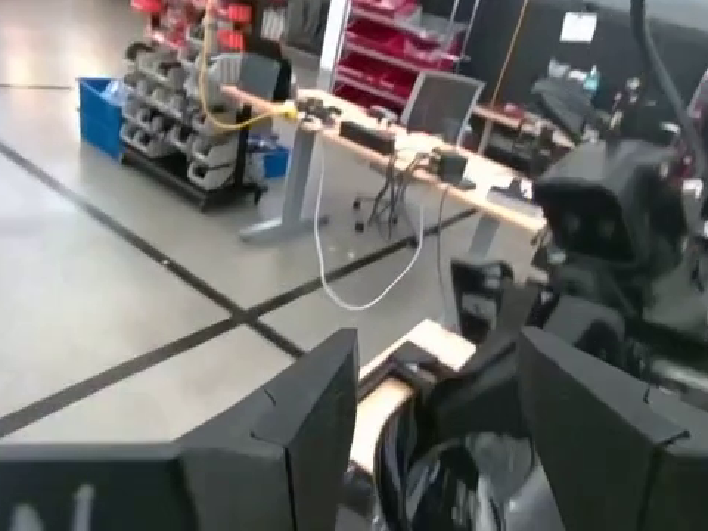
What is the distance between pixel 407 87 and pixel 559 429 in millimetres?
4858

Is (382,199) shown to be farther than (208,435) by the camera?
Yes

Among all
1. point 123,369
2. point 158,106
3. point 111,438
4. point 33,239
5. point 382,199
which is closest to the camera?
point 111,438

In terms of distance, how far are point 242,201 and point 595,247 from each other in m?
3.145

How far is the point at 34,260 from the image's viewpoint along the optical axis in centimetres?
222.4

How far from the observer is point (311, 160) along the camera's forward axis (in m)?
2.828

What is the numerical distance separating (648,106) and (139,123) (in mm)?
3732

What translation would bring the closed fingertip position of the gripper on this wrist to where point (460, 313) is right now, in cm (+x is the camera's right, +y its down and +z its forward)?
(4.7, 1.0, 18.4)

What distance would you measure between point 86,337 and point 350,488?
71.39 inches

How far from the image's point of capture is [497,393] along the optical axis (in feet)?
0.597

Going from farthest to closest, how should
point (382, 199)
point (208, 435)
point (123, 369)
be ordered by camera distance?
point (382, 199)
point (123, 369)
point (208, 435)

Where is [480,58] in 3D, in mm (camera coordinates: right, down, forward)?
(1175, -1921, 4335)

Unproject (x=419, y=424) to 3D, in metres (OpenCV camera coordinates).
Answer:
(0.026, 0.061, 0.181)

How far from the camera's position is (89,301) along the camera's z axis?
206.0 cm

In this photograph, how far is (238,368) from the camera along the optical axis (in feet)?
6.186

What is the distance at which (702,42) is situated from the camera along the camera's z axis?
3.368m

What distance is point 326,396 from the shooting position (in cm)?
7.6

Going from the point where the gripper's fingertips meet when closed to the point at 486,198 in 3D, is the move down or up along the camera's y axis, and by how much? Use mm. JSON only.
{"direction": "up", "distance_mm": 283}

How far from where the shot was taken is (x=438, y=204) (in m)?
3.610

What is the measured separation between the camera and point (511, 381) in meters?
0.182

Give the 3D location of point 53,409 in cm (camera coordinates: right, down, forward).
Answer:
(-93.5, 45.2, 157.0)

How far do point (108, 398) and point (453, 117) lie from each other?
7.691ft

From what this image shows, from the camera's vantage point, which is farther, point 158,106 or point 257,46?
point 158,106

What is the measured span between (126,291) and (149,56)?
1570 millimetres

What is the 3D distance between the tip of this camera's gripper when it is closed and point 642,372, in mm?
118

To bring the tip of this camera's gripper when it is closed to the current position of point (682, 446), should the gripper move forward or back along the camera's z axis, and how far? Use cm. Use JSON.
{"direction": "back", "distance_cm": 5.4}
